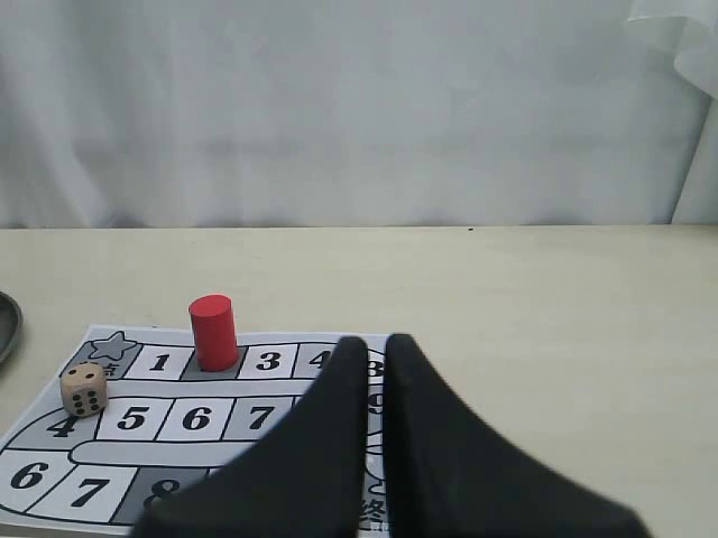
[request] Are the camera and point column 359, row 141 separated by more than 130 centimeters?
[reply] No
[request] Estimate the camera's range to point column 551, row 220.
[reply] 72.8 centimeters
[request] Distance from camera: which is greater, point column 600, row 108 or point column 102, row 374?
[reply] Point column 600, row 108
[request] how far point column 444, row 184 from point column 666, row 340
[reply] 31.2 centimeters
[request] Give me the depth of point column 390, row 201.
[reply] 71.9 centimeters
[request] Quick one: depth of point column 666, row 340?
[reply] 50.0 centimeters
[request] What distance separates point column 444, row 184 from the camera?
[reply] 70.8 centimeters
